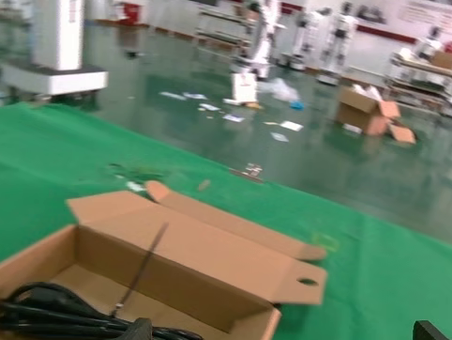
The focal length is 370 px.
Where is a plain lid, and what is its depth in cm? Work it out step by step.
Location: (268, 274)
Edge pixels: (78, 198), (322, 295)
Span in the image = √((322 − 78)² + (295 − 198)²) = 263 px
Actual span ≈ 31.6 cm
Depth = focal length × actual span / span in the image = 370 × 31.6 / 263 = 44.5 cm
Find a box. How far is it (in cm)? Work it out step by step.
Location: (362, 112)
Edge pixels: (338, 104), (388, 121)
Span in the image = √((388 − 338)² + (121 − 104)²) = 53 px
Actual span ≈ 56.0 cm
Depth = focal length × actual span / span in the image = 370 × 56.0 / 53 = 390.9 cm
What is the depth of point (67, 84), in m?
2.711
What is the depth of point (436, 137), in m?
4.478
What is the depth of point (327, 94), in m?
5.120
